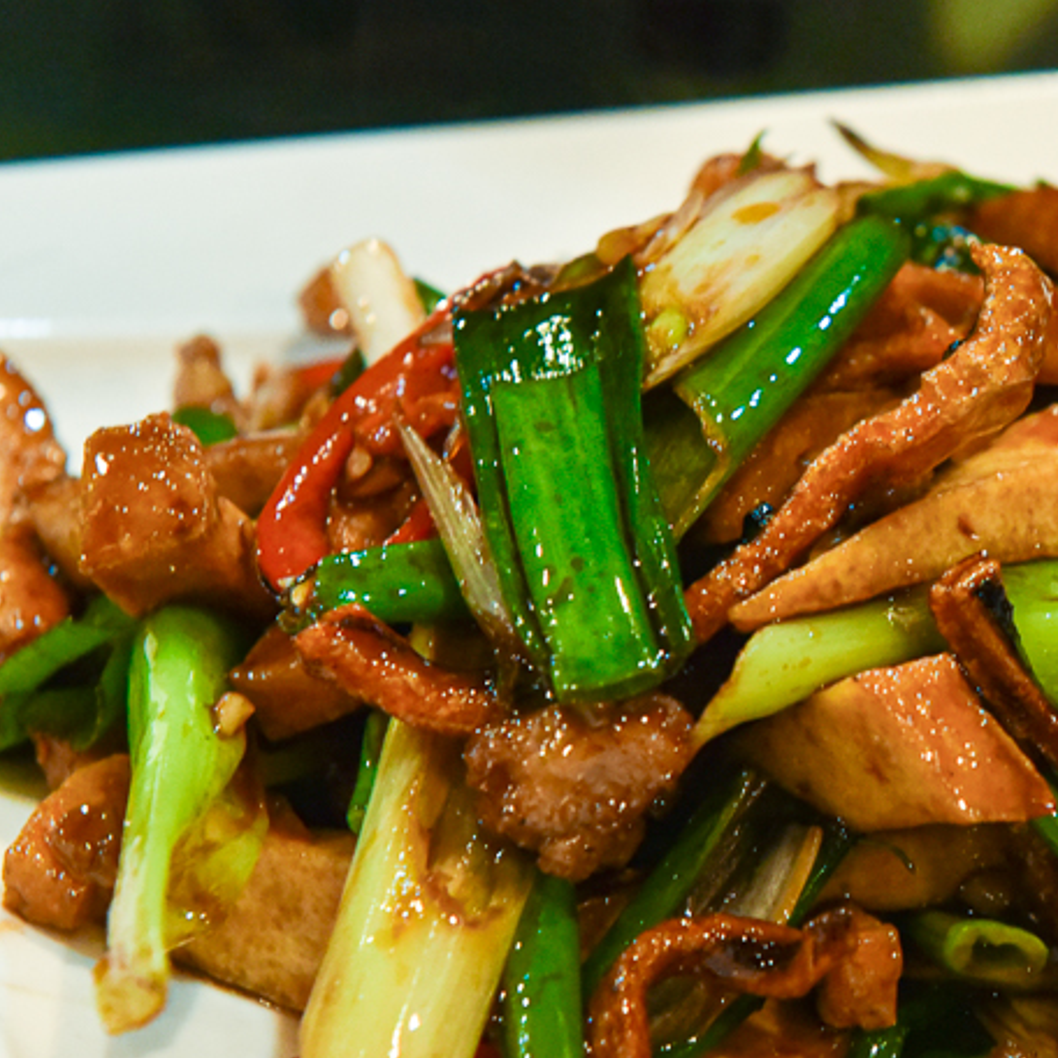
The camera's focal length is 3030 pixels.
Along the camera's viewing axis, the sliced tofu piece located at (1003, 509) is 10.7 in out.
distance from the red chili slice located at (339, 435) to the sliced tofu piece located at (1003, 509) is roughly 2.5 in
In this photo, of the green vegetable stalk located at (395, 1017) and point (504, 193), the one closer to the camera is the green vegetable stalk located at (395, 1017).
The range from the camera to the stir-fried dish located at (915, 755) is 10.1 in.
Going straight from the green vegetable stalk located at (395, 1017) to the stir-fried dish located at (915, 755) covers 1.9 in.
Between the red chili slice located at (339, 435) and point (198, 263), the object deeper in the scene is point (198, 263).
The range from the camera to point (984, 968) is 10.4 in.
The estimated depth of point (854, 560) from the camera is 10.4 in.
